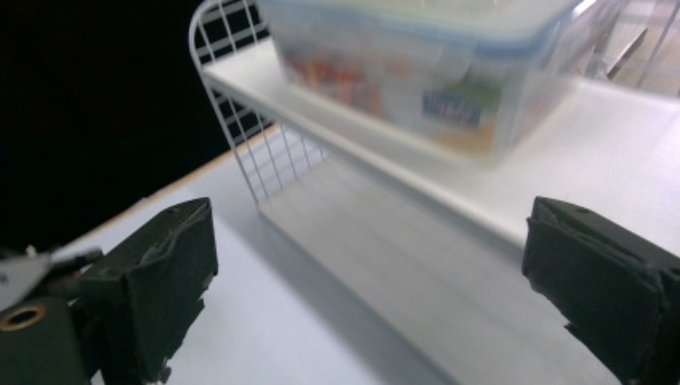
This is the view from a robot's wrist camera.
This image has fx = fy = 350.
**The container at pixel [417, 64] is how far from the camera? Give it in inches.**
It's roughly 6.4in from the lens.

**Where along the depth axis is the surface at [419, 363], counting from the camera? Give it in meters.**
I'd estimate 0.305m.

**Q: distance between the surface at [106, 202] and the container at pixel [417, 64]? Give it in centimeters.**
About 129.0cm apart.

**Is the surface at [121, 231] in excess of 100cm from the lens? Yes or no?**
No.

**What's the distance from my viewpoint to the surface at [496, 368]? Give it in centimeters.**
About 28.1cm from the camera.

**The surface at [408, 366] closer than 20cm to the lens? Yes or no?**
No.

